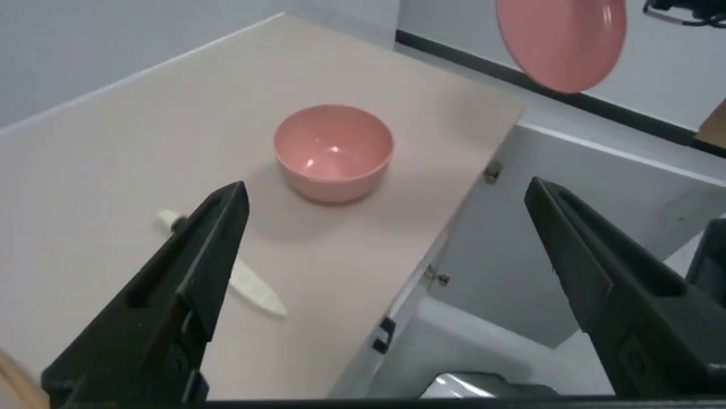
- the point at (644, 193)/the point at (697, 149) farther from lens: The point at (697, 149)
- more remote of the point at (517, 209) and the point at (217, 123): The point at (517, 209)
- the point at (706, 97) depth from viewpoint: 1528 millimeters
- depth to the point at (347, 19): 1033 millimeters
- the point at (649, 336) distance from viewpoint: 75 millimeters
